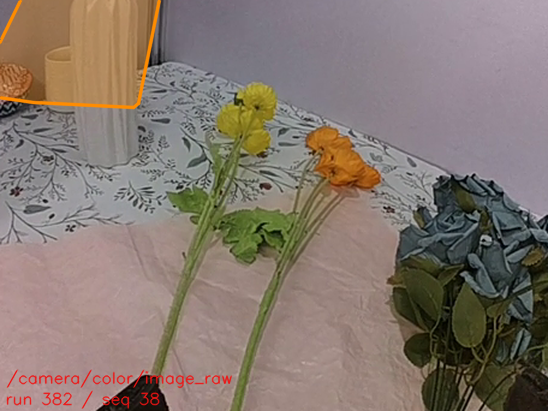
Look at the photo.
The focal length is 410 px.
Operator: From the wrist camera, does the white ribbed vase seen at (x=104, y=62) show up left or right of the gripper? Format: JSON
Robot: {"estimate": "left"}
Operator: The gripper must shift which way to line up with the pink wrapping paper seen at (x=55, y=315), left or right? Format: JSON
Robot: {"estimate": "left"}
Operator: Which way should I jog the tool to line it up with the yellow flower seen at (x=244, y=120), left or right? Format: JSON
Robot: {"estimate": "left"}
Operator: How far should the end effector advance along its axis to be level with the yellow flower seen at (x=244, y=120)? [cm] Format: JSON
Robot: {"estimate_cm": 40}
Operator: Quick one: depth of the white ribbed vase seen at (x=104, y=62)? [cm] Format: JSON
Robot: {"estimate_cm": 38}
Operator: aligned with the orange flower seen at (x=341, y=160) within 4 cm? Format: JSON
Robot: {"estimate": false}
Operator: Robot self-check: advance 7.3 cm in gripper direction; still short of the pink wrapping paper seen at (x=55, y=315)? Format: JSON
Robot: {"estimate": true}
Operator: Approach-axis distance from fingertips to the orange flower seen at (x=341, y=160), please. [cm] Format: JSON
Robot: {"estimate_cm": 40}
